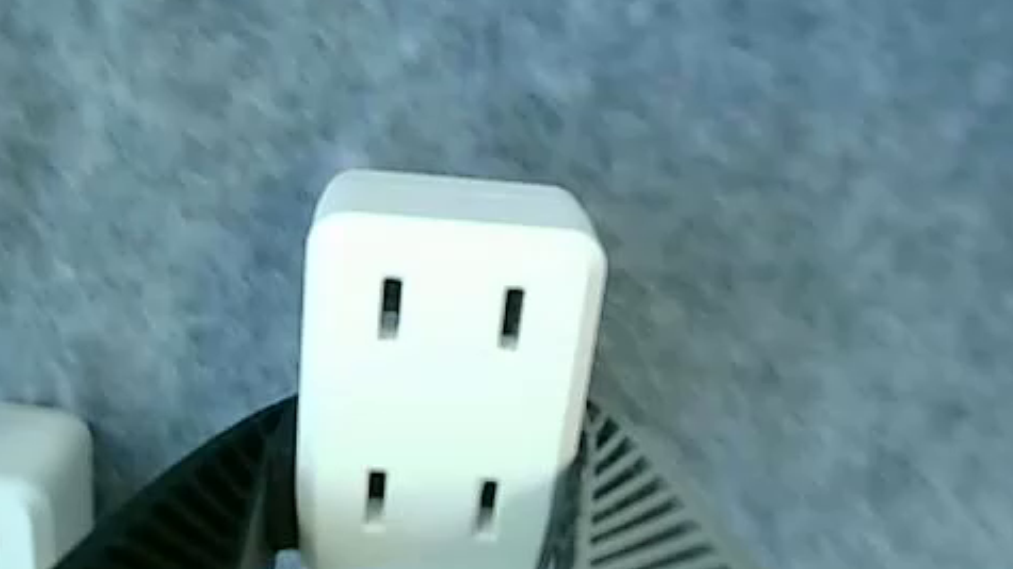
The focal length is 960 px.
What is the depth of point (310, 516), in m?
0.117
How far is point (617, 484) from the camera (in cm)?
10.9
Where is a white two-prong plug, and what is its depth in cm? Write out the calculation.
Location: (455, 293)
Edges: (300, 399), (578, 423)
Size in pixels = √((578 − 300)² + (423 − 399)²) = 279 px
Real size ≈ 3.2 cm
Depth = focal length × real size / size in pixels = 960 × 3.2 / 279 = 11.0 cm
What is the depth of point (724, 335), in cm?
14.2
